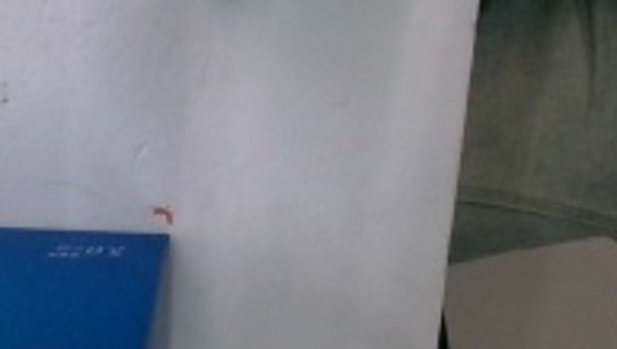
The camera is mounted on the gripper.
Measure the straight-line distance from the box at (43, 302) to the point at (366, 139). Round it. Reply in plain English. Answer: Between the box at (43, 302) and the point at (366, 139), the distance is 17cm.
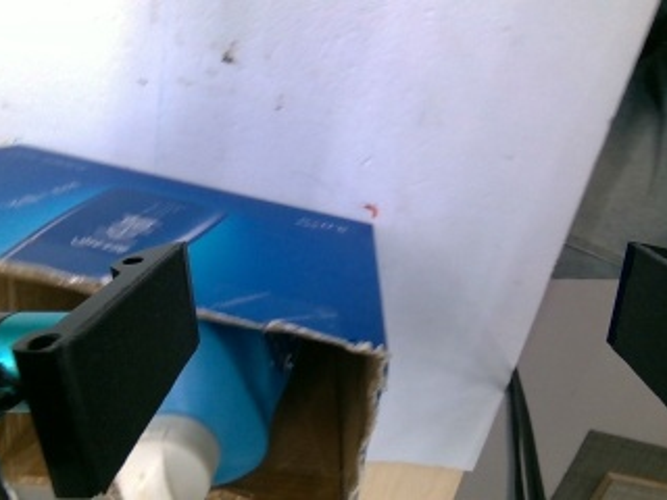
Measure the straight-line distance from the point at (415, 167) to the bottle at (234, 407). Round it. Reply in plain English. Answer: Between the point at (415, 167) and the bottle at (234, 407), the distance is 20cm.
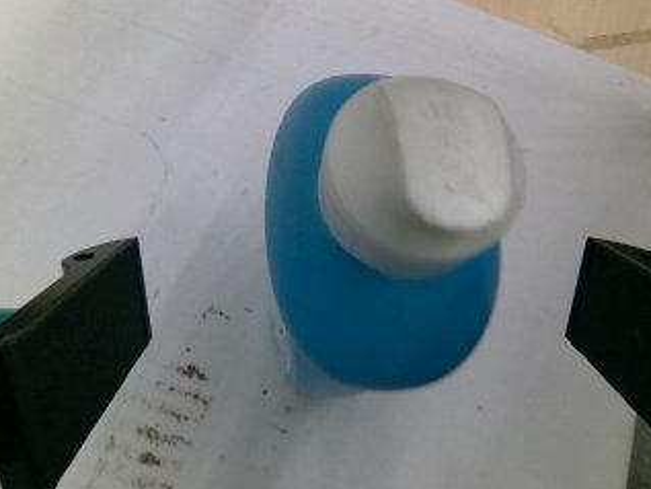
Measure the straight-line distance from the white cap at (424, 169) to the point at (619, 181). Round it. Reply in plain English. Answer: Between the white cap at (424, 169) and the point at (619, 181), the distance is 30cm.
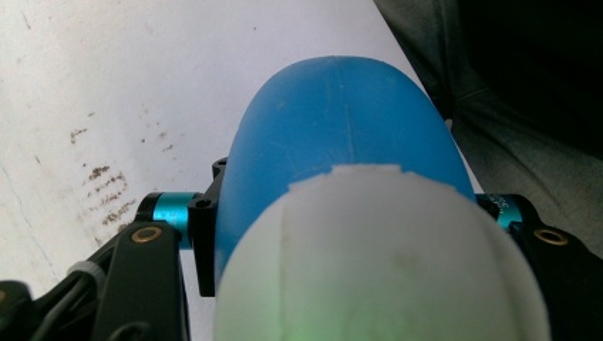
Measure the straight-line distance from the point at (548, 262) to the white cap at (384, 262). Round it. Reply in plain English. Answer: Between the point at (548, 262) and the white cap at (384, 262), the distance is 5cm.
